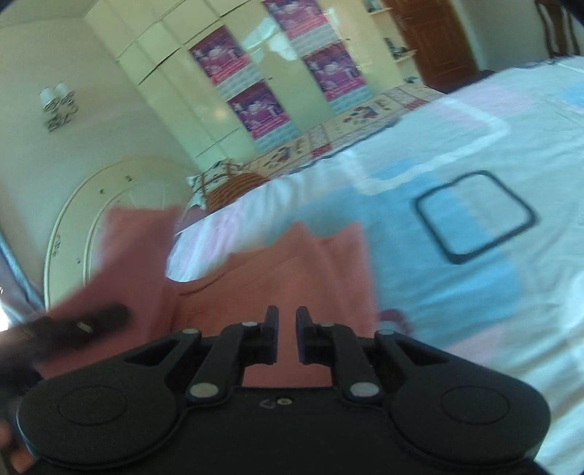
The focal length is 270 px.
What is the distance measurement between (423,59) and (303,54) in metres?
1.391

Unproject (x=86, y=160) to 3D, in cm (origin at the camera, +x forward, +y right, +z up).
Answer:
(129.5, -125.4, 55.2)

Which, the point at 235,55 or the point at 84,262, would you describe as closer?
the point at 84,262

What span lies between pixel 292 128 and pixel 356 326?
2.330 meters

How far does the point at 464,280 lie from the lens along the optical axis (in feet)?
0.596

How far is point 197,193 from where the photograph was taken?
1696mm

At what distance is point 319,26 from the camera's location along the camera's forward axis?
5.470 feet

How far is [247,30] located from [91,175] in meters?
1.649

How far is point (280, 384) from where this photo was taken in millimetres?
189

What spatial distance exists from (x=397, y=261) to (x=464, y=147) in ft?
0.648

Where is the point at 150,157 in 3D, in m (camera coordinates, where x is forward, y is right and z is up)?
(1.821, -1.051, 0.704)

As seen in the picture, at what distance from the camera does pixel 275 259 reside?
328 millimetres

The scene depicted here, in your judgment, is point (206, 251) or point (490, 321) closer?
point (490, 321)

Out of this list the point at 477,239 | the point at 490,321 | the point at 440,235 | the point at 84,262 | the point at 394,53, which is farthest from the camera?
the point at 394,53

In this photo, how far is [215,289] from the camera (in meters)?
0.367

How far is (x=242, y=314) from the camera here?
0.981 ft

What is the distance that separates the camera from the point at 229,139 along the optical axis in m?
2.314

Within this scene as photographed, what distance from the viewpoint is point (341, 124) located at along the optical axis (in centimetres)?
153.7

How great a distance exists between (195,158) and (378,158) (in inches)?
94.92

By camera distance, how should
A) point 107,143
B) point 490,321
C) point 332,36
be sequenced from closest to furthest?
point 490,321, point 107,143, point 332,36

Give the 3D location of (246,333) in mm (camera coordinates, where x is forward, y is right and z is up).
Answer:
(95, -15, -30)

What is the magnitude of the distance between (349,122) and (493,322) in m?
1.582
